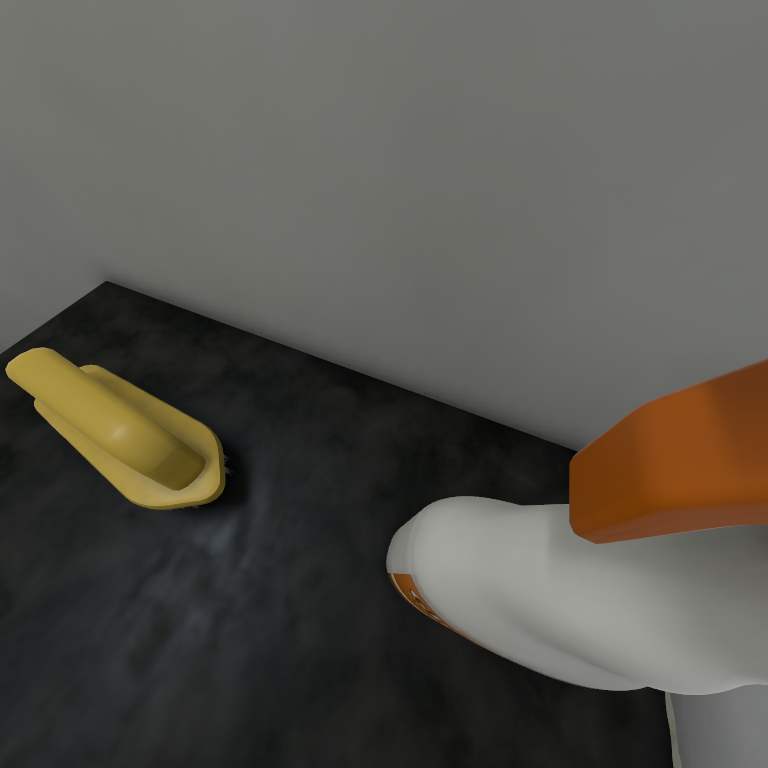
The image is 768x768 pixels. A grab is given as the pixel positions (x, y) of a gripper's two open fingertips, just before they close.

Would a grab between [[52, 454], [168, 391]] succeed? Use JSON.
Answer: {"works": true}

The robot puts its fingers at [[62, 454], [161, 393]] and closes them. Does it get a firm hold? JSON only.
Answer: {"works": true}

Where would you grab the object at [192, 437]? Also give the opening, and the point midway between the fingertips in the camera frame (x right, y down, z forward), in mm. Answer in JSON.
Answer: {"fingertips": [[67, 472], [146, 373]], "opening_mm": 75, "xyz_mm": [-183, 23, 197]}

